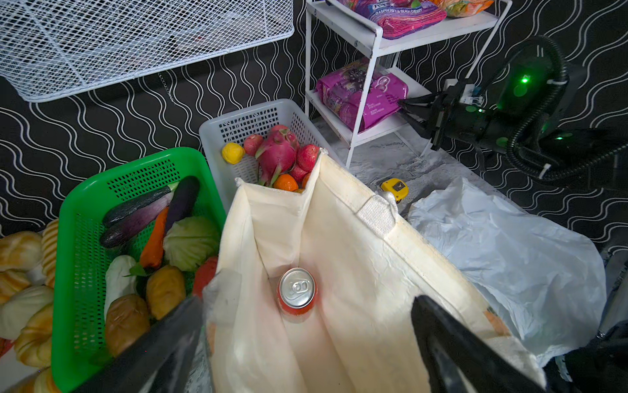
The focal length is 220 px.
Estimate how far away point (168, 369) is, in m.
0.079
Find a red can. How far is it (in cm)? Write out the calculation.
Location: (297, 291)
Edges: (286, 272), (308, 315)
Size in pixels = √((308 − 286)² + (315 − 272)²) = 48 px
Actual size ≈ 6.9 cm
Depth = focal length × actual size ÷ size in pixels = 220 × 6.9 ÷ 48 = 31.6 cm
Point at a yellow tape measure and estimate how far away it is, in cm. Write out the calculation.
Location: (393, 184)
Edges: (387, 180), (405, 196)
Size in pixels = √((405 − 387)² + (196 − 180)²) = 24 px
Actual size ≈ 6.0 cm
Depth = focal length × actual size ÷ size in pixels = 220 × 6.0 ÷ 24 = 55.0 cm
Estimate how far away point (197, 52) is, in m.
0.331
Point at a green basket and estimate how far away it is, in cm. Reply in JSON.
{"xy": [83, 261], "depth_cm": 39.0}
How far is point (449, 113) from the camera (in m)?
0.364
